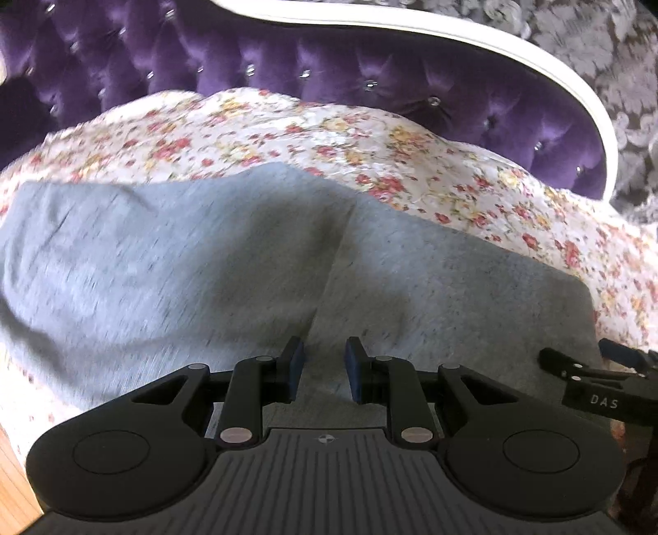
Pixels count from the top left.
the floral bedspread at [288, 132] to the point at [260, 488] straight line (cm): 38.4
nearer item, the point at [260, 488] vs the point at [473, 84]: point at [260, 488]
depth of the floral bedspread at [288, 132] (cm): 35.8
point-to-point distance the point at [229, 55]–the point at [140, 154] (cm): 23.6
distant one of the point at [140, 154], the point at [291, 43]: point at [291, 43]
